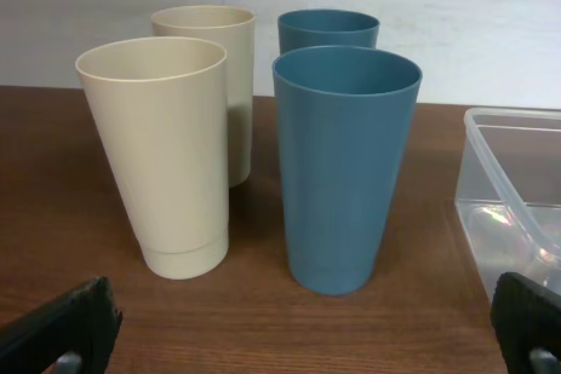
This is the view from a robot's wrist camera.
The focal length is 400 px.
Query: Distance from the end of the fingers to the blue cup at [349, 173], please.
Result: 5.5 in.
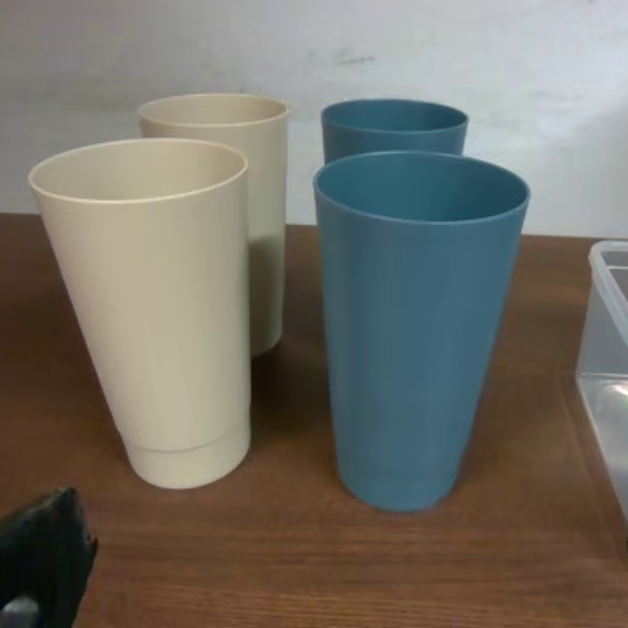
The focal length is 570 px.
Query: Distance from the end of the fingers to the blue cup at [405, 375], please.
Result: 5.8 in.
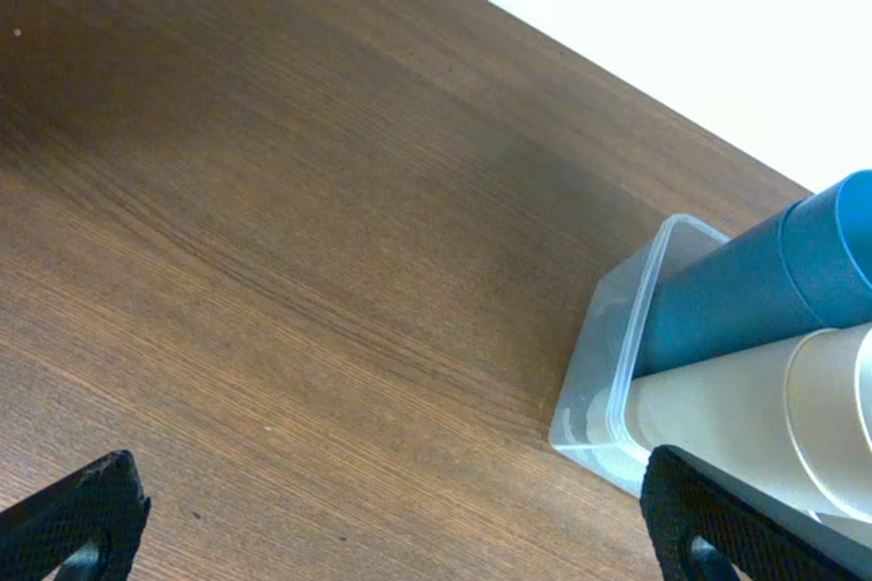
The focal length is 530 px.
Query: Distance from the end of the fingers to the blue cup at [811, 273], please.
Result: 10.9 in.
